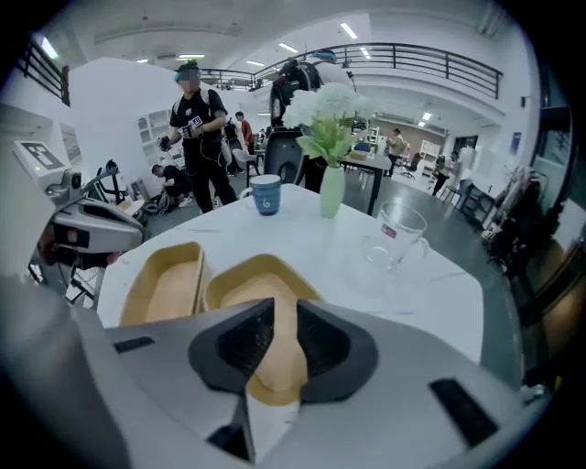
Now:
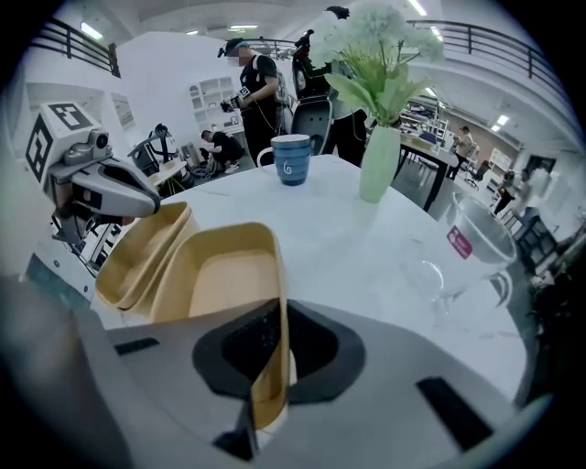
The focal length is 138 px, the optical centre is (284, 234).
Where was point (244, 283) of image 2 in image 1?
[268, 293]
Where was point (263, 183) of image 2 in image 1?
[245, 217]
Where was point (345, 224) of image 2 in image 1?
[318, 237]
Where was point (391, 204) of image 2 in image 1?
[344, 216]
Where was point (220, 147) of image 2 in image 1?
[172, 181]
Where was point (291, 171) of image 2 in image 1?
[269, 205]
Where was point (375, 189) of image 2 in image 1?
[332, 208]
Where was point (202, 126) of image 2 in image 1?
[151, 160]
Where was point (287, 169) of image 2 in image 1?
[266, 203]
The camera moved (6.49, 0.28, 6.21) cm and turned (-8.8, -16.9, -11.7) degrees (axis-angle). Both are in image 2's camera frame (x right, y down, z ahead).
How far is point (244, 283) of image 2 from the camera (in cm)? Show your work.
Match in image 1: (268, 293)
Lens distortion: small
With the camera's turn undone = (268, 293) rotated by (8.8, 16.9, 11.7) degrees = (300, 269)
Disparity in x = 300 - 244 = 56 px
Pixels from centre = 300 - 284 = 16 px
Depth = (focal length × move right - pixels from centre × move ahead) / disparity = (138 × 6.49 - 16 × 6.21) / 56 = (895.62 - 99.36) / 56 = 796.26 / 56 = 14.2 cm
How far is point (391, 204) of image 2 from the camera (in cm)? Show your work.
Match in image 1: (344, 216)
Lens distortion: too large to triangulate
Depth ≈ 21.5 cm
